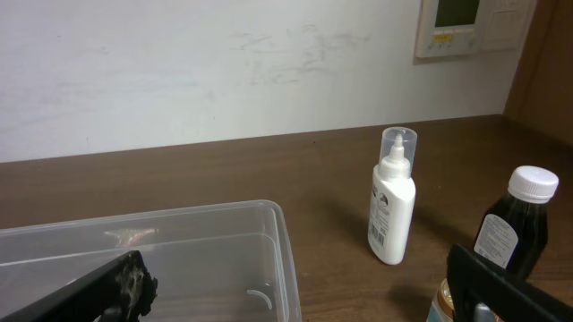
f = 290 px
Query: How much does the wrist need to advance for the fingertips to be even with the container located at (x=213, y=249)?
Result: Around 14.2 cm forward.
Query: How far does the arm still need to advance before the fingertips are even with the dark bottle located at (x=510, y=242)?
Result: About 13.3 cm, forward only.
Query: How far away is the white bottle located at (x=392, y=196) from the hand's fingertips?
Result: Around 20.0 cm, I'd say.
